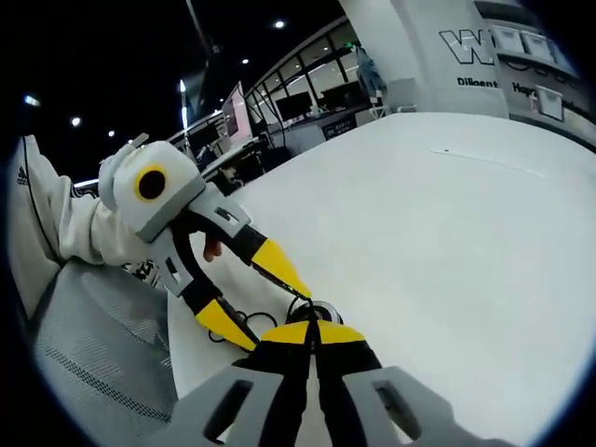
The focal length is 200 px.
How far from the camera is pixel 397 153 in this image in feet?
1.27

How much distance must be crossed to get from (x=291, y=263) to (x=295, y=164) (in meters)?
0.43

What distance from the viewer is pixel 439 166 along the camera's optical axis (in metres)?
0.28

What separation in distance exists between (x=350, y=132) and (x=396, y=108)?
1.76m

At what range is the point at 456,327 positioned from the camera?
0.10 metres

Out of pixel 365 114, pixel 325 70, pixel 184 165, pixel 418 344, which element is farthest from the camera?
pixel 325 70

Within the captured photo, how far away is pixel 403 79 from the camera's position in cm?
153.1

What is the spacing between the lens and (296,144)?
7.819 ft

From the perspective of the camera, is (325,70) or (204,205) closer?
(204,205)

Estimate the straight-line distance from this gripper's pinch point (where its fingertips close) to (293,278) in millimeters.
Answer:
31

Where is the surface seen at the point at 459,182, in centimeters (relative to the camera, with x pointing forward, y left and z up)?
(22.6, -23.1, 7.1)

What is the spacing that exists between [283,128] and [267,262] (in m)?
2.74

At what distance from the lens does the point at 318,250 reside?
0.23 meters

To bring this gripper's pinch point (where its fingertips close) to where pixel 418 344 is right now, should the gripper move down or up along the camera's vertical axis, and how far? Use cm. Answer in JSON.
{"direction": "down", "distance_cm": 1.9}

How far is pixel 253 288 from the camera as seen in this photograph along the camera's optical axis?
0.22 meters

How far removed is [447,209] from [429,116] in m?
0.72

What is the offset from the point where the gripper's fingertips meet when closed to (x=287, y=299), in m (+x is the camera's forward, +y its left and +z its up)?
(0.061, 0.023, -0.008)

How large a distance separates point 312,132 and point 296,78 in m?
2.76

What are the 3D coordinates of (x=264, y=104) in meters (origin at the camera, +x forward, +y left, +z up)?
(4.075, 1.027, 3.050)

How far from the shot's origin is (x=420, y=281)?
0.14 meters

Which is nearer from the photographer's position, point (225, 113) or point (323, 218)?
point (323, 218)

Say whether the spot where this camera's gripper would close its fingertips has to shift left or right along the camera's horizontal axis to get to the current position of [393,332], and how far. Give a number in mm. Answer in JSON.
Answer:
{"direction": "right", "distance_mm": 60}

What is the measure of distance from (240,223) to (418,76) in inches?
94.81

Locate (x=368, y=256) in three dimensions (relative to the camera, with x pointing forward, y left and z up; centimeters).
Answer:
(19.3, -6.3, -2.8)

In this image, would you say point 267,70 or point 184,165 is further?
point 267,70

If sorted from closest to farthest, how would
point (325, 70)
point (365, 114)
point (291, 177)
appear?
point (291, 177), point (365, 114), point (325, 70)

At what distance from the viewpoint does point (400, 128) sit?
0.57 metres
